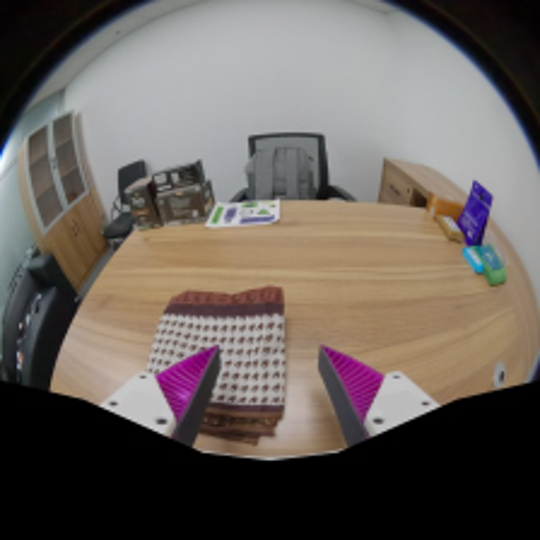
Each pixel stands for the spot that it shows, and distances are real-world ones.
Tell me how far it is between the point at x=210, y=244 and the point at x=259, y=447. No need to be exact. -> 16 in
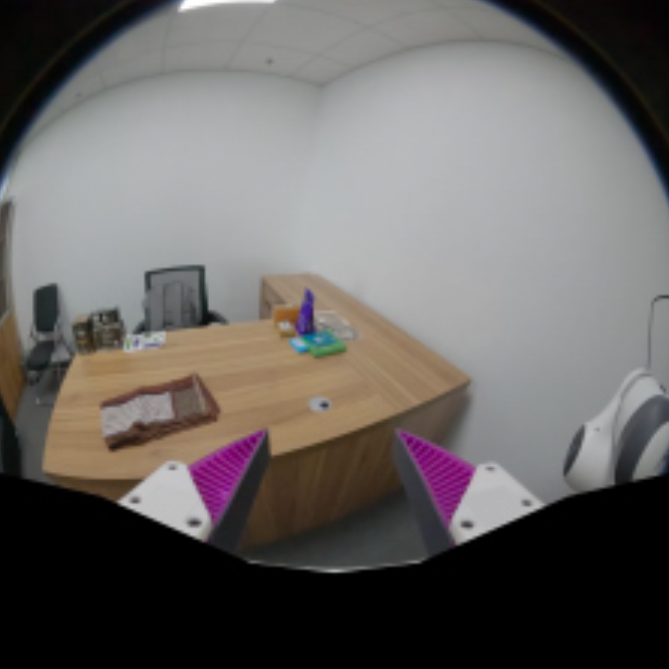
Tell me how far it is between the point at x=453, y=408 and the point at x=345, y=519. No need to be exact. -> 31 in
